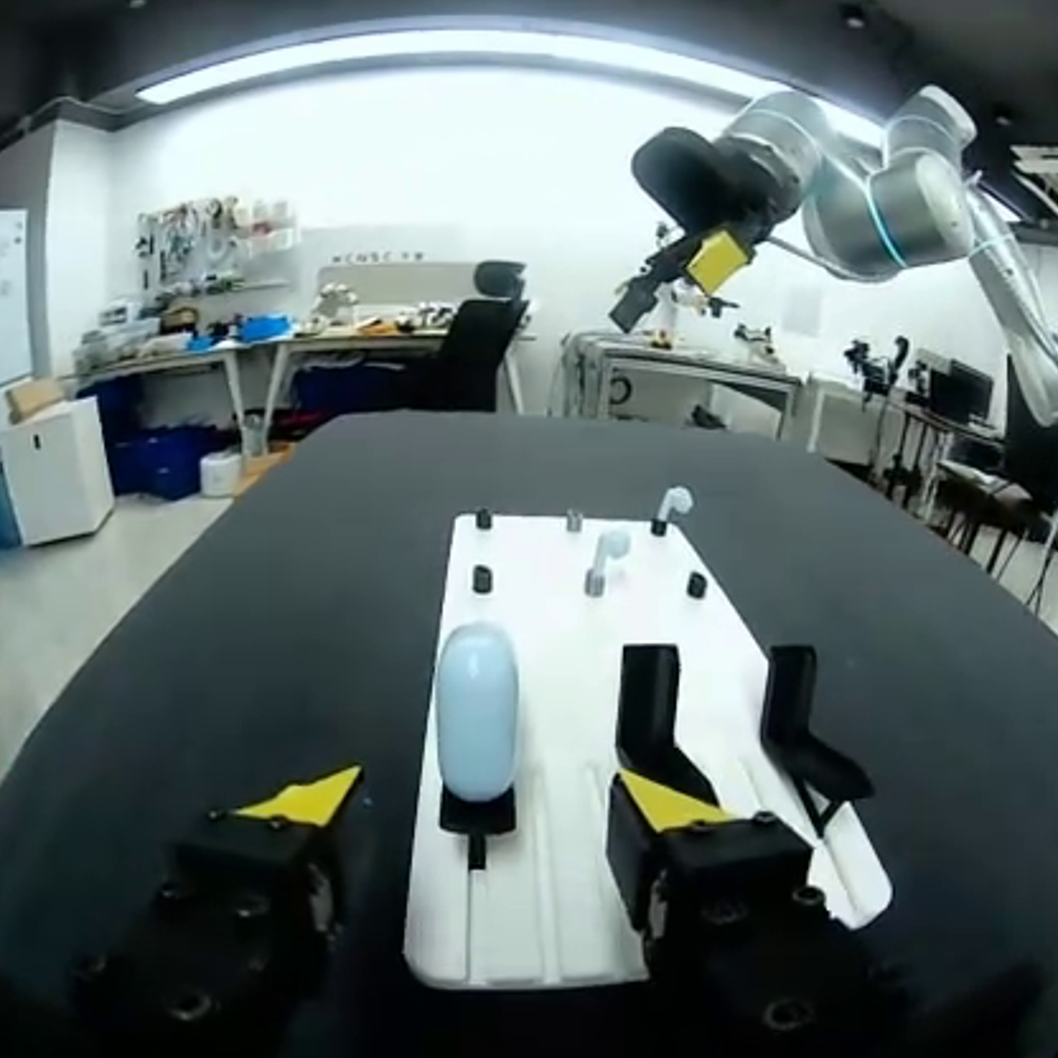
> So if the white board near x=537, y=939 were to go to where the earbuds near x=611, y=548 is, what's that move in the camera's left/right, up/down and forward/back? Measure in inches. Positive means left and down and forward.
-1.9, -4.5, +6.0
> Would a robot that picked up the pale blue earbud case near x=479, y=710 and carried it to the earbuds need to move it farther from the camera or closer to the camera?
farther
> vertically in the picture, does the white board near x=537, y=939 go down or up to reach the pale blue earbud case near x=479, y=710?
up
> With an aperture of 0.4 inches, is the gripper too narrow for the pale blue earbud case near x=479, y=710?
Yes
